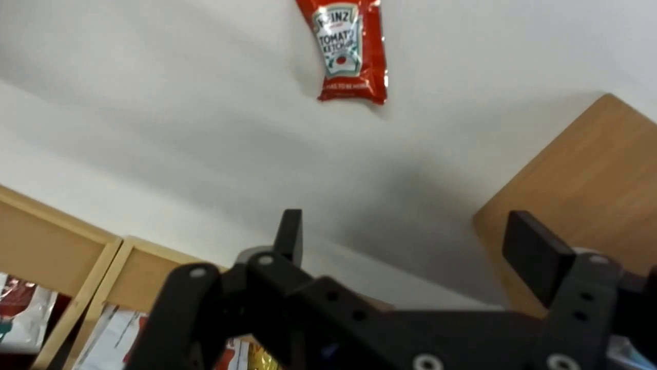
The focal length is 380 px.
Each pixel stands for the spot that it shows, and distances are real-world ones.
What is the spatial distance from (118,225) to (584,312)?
0.27 metres

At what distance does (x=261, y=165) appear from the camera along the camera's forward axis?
235mm

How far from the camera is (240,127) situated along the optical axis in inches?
8.58

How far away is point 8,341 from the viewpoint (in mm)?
225

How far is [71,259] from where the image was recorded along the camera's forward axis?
0.770ft

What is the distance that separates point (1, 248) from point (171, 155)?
0.349 feet

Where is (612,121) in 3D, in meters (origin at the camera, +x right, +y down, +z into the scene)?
(0.148, -0.034, 0.199)

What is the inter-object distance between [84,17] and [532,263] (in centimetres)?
22.5

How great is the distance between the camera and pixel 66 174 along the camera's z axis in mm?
232

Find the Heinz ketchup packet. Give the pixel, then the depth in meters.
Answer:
[350, 54], 0.185 meters

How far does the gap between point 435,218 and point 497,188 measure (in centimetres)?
4.5

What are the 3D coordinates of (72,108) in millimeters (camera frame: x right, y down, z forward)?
(-143, -43, 208)

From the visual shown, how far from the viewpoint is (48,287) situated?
217 millimetres

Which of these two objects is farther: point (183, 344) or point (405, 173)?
point (405, 173)

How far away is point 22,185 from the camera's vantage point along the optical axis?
0.768ft

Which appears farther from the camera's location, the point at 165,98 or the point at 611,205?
the point at 165,98

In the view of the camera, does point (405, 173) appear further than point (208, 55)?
Yes

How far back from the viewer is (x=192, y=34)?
0.19m
